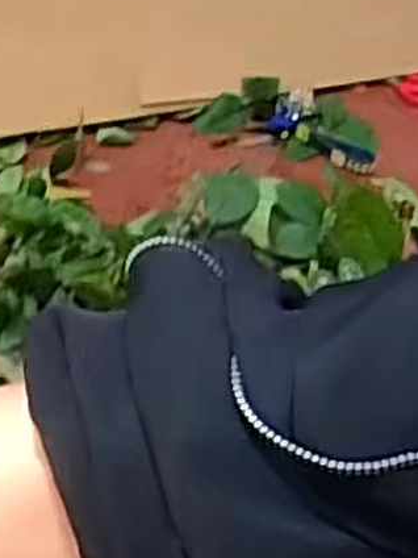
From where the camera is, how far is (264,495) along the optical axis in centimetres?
28.2

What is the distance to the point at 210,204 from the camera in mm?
845

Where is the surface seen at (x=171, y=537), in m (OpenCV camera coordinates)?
(-0.011, 0.076, 0.279)

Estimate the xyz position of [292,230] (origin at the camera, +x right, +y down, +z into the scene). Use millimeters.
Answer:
(68, -38, 798)

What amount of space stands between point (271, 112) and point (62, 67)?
0.343 meters

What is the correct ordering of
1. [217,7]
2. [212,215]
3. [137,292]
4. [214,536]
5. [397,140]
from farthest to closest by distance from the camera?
[217,7] > [397,140] > [212,215] > [137,292] > [214,536]

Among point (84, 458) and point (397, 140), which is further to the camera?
point (397, 140)

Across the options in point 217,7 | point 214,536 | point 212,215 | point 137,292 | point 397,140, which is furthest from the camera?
point 217,7

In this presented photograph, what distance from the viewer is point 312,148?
1.076 meters

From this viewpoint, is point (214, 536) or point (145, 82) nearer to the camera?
point (214, 536)

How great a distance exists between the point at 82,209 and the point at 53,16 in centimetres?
43.6

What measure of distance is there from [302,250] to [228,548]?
1.725 feet

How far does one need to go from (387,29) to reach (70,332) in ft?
3.845

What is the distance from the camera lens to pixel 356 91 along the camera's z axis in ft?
3.755

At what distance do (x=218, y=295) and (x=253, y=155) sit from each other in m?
0.764

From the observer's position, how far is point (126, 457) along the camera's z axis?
0.287 metres

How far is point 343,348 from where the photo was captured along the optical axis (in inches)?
11.09

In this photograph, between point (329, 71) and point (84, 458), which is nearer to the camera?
point (84, 458)

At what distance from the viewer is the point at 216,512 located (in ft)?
0.915

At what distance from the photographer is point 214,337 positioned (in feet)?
0.967

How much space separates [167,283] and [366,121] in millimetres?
812

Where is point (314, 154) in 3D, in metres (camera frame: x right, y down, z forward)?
(0.112, -0.129, 1.052)

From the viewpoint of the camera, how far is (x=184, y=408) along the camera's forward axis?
0.949 feet
